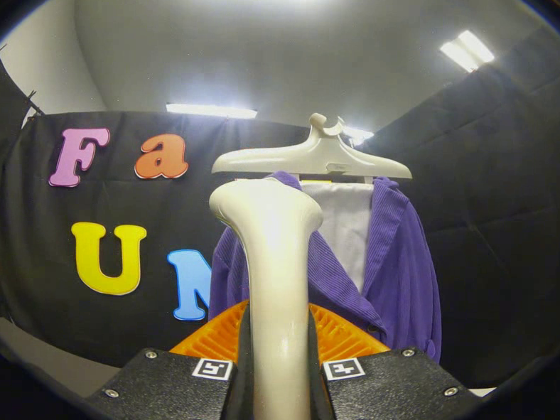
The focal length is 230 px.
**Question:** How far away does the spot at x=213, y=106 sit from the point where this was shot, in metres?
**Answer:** 2.266

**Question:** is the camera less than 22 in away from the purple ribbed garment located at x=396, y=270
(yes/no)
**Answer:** Yes.

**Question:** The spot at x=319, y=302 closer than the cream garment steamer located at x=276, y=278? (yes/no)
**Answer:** No.

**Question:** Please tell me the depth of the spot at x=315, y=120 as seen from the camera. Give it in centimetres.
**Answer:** 40.4

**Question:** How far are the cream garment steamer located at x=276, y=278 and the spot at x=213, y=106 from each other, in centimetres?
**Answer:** 264.4

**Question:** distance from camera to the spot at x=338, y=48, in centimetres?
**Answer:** 153.0

